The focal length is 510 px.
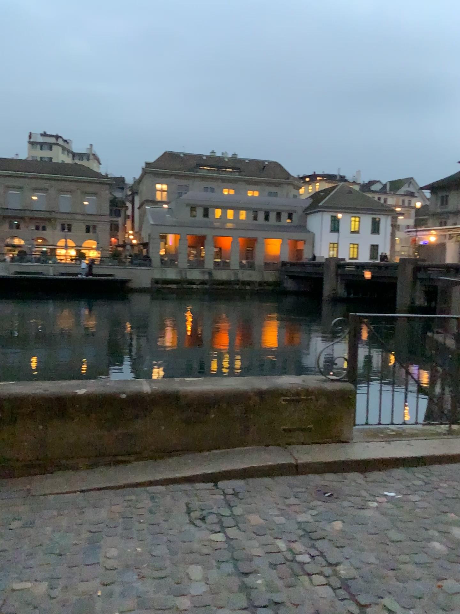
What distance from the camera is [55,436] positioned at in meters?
3.65

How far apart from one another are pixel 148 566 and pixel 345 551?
99cm

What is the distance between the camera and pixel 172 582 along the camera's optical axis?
2.30 meters

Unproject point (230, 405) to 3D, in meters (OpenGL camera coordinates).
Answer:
(0.01, -0.82, -3.94)

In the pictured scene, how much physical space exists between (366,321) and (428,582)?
2.31m

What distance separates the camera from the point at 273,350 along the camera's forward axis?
4.23m

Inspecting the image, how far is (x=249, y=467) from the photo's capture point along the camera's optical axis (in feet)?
12.1

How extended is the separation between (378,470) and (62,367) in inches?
98.3

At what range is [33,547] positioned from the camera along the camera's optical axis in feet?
8.51

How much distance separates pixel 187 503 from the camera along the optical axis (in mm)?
3141

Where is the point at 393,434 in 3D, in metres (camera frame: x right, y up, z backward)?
(1.37, -1.12, -4.24)

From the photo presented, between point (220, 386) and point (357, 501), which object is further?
point (220, 386)

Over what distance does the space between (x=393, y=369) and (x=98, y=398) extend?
2.44 metres

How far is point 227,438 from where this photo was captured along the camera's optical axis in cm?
392

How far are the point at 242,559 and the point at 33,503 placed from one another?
1404 mm

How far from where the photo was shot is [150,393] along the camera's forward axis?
3.85 meters

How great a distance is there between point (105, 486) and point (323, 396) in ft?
6.01

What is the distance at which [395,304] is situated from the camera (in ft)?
14.2

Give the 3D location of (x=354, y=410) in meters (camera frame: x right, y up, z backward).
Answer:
(1.06, -0.92, -4.26)
